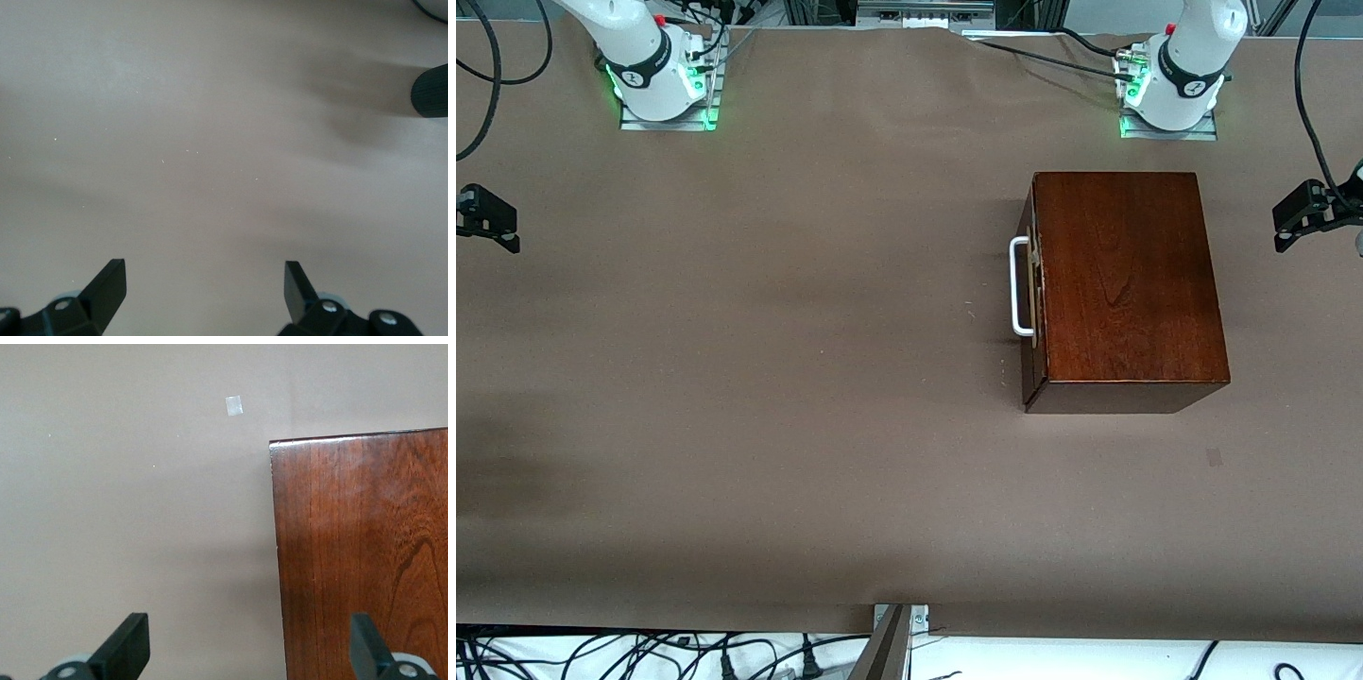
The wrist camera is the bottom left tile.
How far across, left or right, is the box near column 400, row 564 from the jaws? Answer: right by 0.150m
How far is the box near column 400, row 564 from where the picture was taken? Answer: around 0.364m
